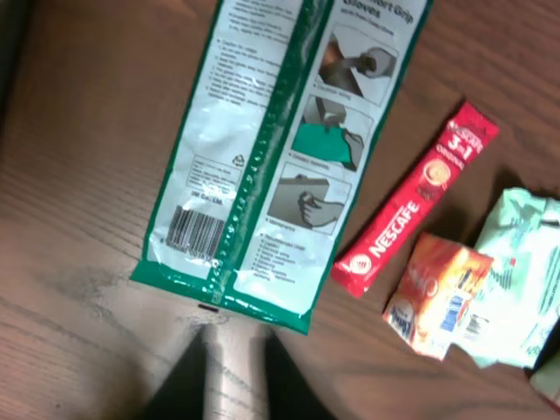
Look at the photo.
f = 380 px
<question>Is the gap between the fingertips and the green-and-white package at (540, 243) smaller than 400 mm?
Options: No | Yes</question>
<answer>Yes</answer>
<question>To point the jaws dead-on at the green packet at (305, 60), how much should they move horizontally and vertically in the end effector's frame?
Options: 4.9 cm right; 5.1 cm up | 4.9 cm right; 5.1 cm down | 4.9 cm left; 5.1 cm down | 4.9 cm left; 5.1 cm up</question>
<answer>4.9 cm right; 5.1 cm up</answer>
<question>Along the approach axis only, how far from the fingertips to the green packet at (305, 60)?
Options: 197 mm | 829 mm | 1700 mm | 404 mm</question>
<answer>197 mm</answer>
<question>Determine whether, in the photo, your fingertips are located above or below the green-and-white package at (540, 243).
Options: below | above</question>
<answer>below</answer>
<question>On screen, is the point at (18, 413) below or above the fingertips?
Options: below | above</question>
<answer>below</answer>
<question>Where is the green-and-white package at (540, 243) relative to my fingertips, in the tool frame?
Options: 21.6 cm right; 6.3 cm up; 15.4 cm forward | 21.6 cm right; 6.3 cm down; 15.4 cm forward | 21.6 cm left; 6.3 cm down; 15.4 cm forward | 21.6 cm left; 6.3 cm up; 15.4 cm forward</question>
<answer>21.6 cm right; 6.3 cm down; 15.4 cm forward</answer>
